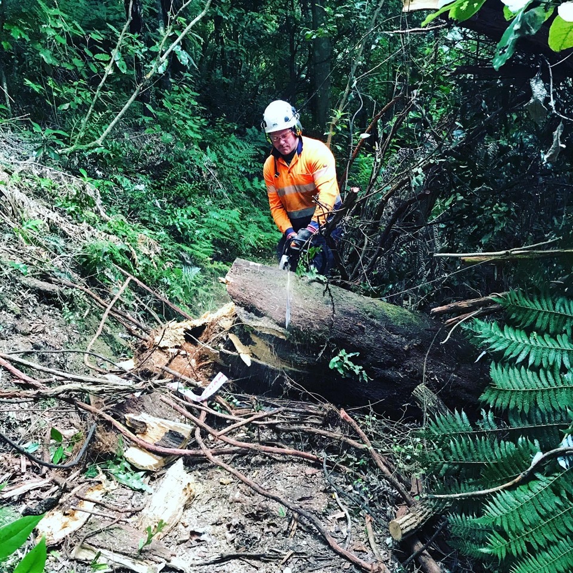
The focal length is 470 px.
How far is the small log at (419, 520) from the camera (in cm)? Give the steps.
Edges: (393, 539), (448, 503)
Actual span ≈ 33.5 cm
Apparent span = √((448 − 393)² + (539 − 503)²) = 66 px
Distance from the camera = focal length × actual span / apparent span = 470 × 33.5 / 66 = 238.6 cm
